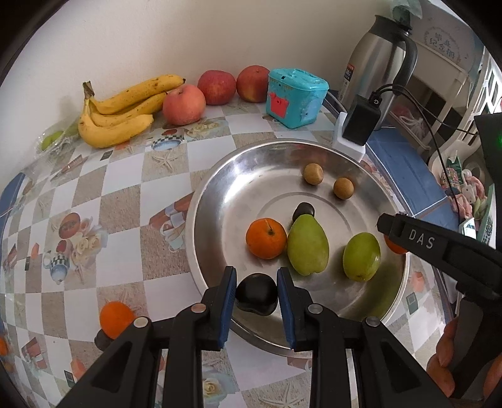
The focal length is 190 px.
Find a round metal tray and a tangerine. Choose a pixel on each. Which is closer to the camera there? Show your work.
Round metal tray: at (259, 182), depth ~ 22.4 cm
Tangerine: at (265, 235), depth ~ 16.4 cm
Depths: 16.4 < 22.4
Closer to the camera: tangerine
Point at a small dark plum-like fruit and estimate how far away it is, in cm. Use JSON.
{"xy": [257, 291], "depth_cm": 11.1}
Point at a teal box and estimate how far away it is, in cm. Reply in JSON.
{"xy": [295, 97], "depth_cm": 23.5}
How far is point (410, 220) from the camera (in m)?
0.09
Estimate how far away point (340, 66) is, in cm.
34.8
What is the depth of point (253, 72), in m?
0.28
